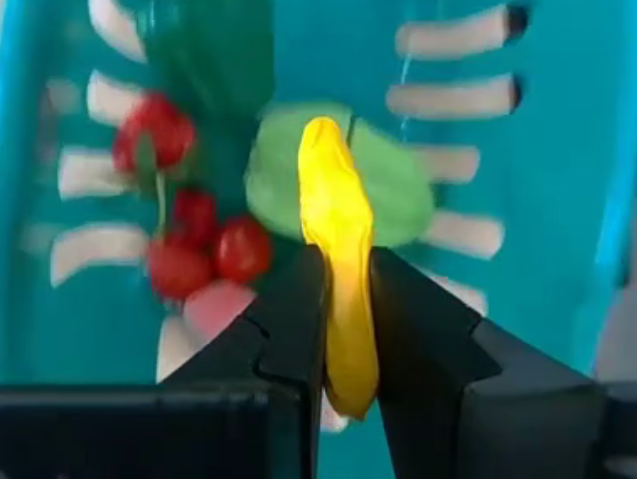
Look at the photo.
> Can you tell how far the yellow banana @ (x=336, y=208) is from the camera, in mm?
Its depth is about 109 millimetres.
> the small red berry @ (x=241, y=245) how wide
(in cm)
My estimate is 2.2 centimetres.
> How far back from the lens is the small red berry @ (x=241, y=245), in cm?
Close to 20.9 centimetres.
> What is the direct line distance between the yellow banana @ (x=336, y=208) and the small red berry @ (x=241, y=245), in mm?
106 millimetres or so.
